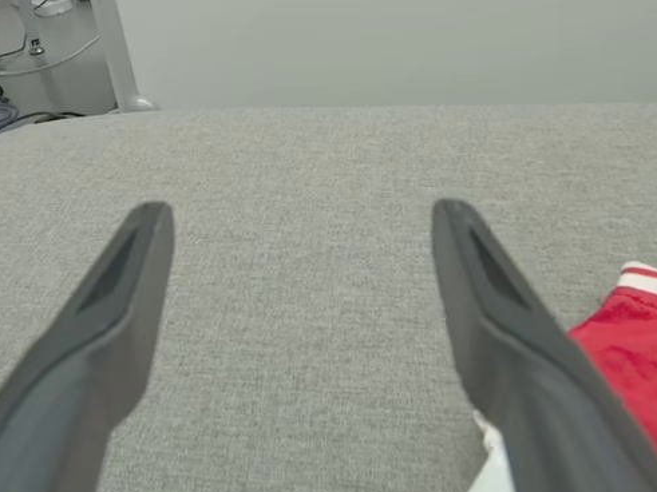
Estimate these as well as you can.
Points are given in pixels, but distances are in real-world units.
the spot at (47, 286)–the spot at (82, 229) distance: 4.1 centimeters
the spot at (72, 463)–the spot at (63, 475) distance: 0.2 centimeters
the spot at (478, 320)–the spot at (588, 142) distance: 30.4 centimeters
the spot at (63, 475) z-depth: 6.7 centimeters
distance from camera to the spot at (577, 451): 6.9 centimeters
